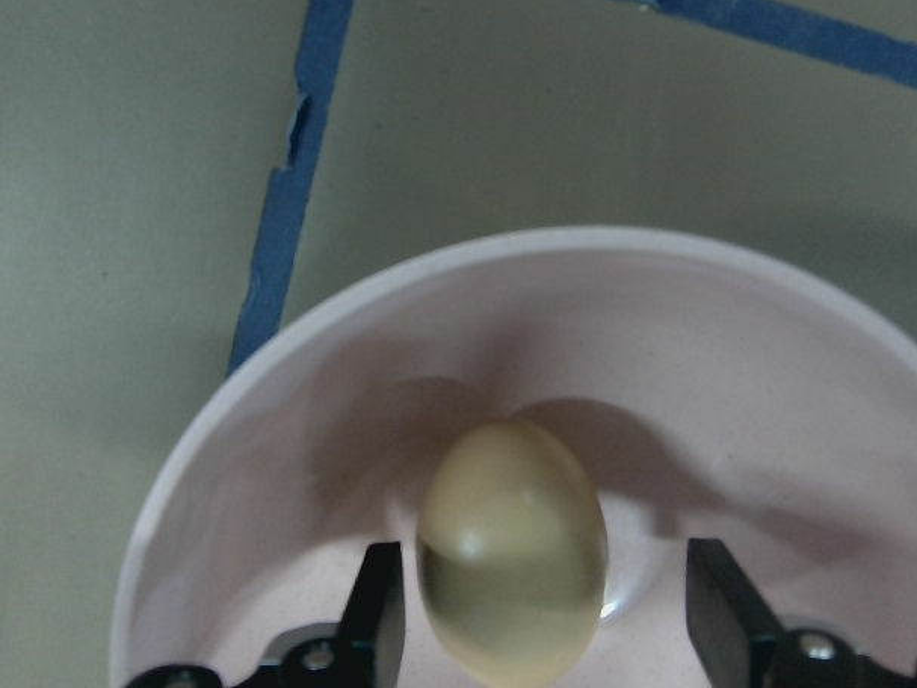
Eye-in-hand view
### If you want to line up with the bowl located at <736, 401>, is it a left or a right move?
Right, judging by the image.

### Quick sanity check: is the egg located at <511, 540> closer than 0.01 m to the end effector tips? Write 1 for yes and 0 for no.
0

